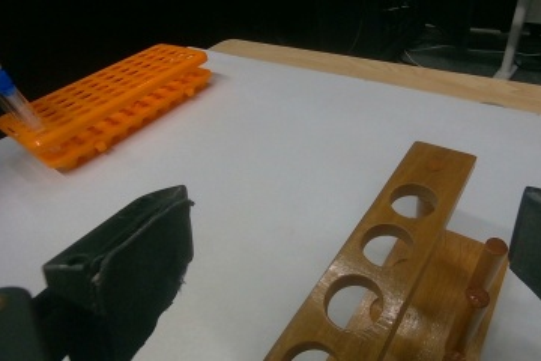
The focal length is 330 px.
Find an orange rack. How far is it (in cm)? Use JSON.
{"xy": [92, 113], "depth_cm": 37.4}
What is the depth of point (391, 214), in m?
0.153
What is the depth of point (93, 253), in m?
0.057
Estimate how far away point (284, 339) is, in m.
0.121
